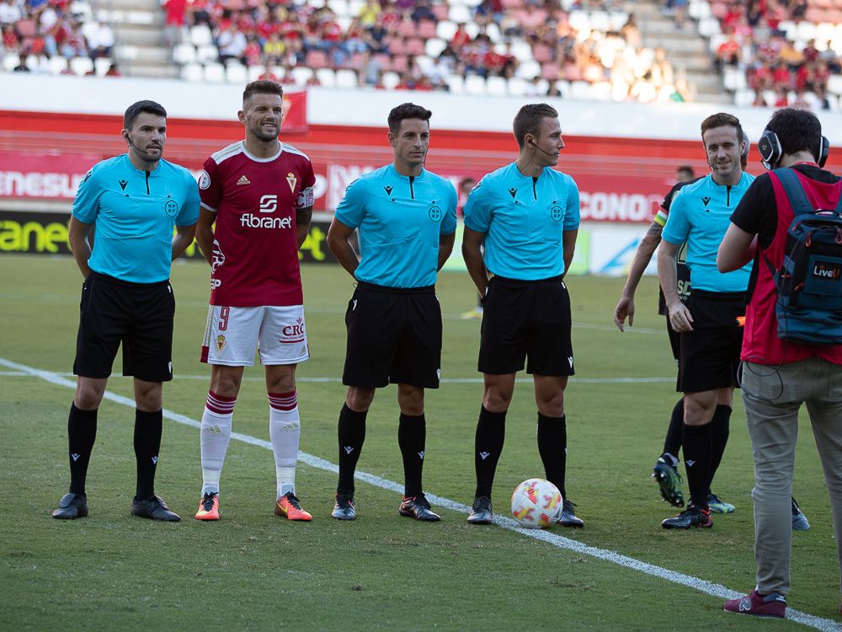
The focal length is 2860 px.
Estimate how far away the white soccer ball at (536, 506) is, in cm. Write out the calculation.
Edge pixels: (510, 503), (563, 503)
True size: about 26.7 cm
Apparent size = 563 - 510 = 53 px
Depth = focal length * true size / apparent size = 2860 * 26.7 / 53 = 1440.8 cm
